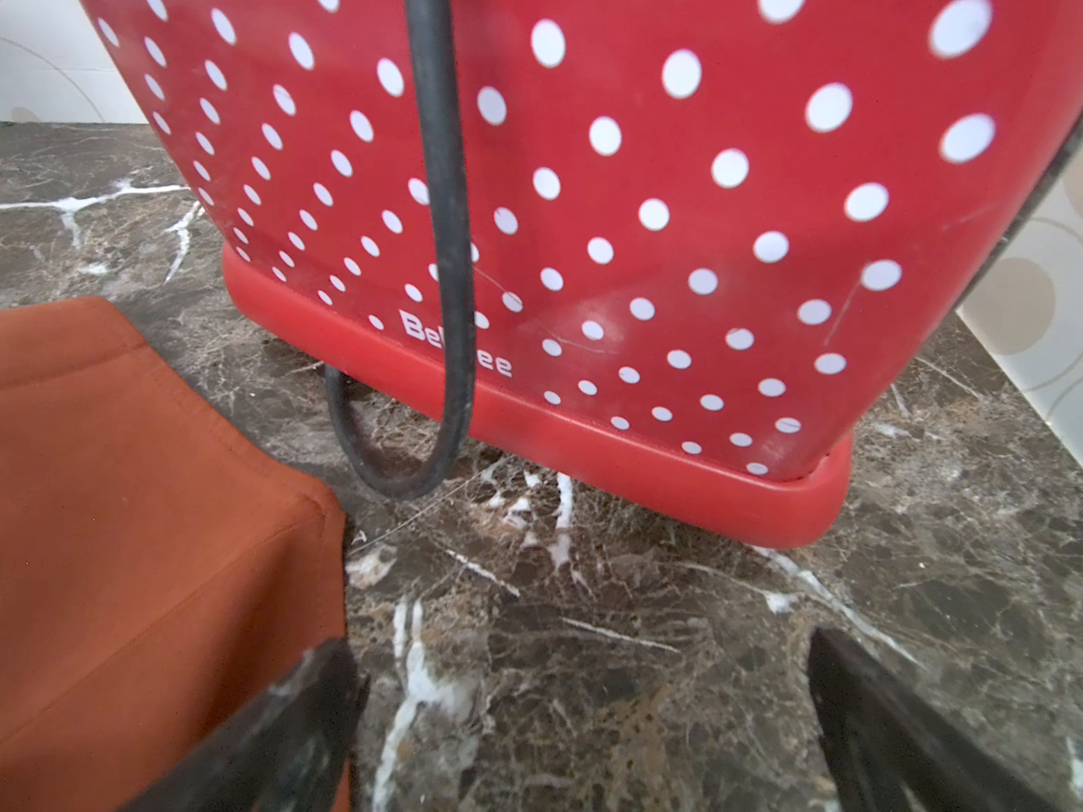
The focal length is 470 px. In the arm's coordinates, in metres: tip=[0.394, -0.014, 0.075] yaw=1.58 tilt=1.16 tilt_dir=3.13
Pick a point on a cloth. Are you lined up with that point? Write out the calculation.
Cloth: at (133, 581)
Spot straight below the gripper: (571, 712)
Offset right in the picture ≈ -0.124 m
Offset up in the picture ≈ 0.023 m
Picture right, in the arm's axes = (cos(yaw), sin(yaw)) = (cos(1.58), sin(1.58)) = (-0.009, 1.000)
Picture up, in the arm's axes = (-sin(yaw), cos(yaw)) = (-1.000, -0.009)
Move = offset right · picture right + offset up · picture up = -0.124 · (-0.009, 1.000) + 0.023 · (-1.000, -0.009) = (-0.022, -0.124) m
Goal = tip + move = (0.394, -0.014) + (-0.022, -0.124) = (0.372, -0.138) m
Distance to move = √((-0.022)² + (-0.124)²) = 0.126 m
Lined up (within 0.02 m)? 0.126 ≥ 0.02, so no
